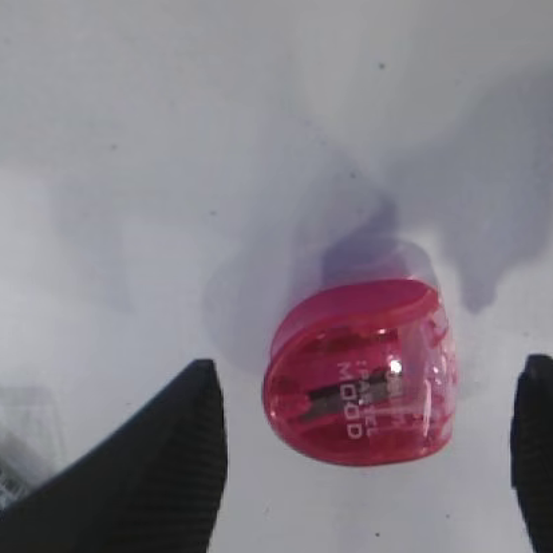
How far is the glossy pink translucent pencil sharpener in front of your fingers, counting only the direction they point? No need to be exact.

1 centimeter.

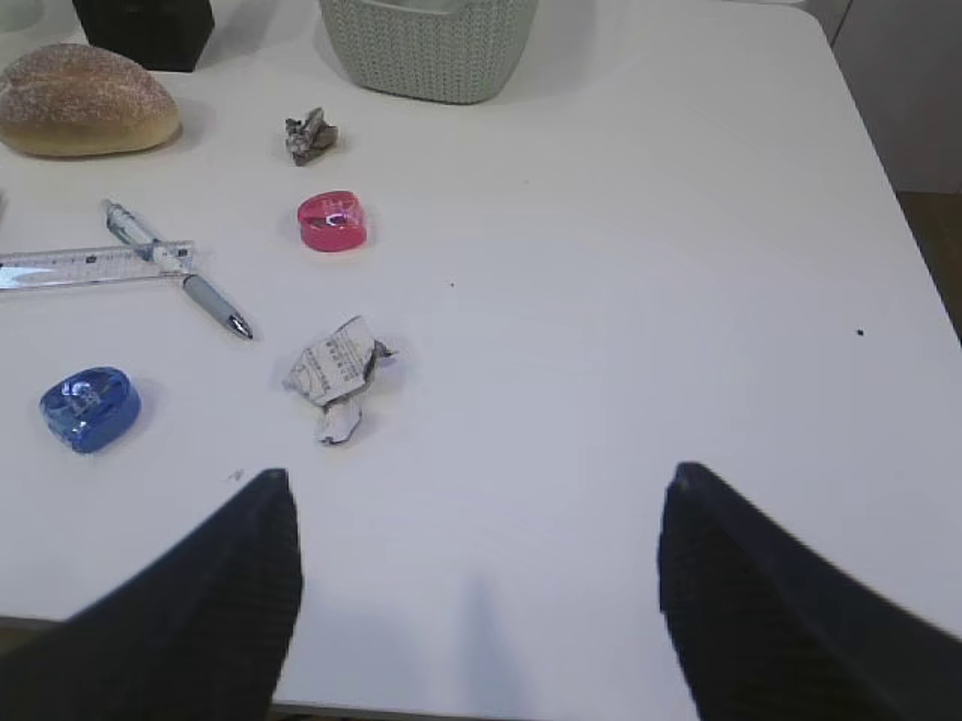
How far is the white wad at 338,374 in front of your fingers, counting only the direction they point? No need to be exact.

24 centimeters.

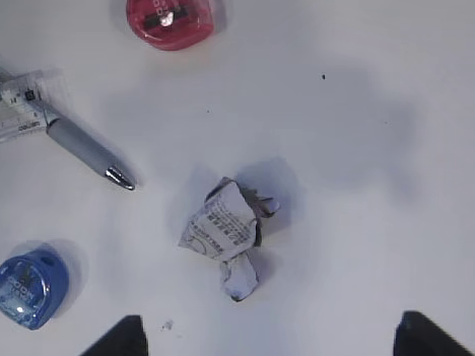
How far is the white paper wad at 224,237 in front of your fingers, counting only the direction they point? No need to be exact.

13 centimeters.

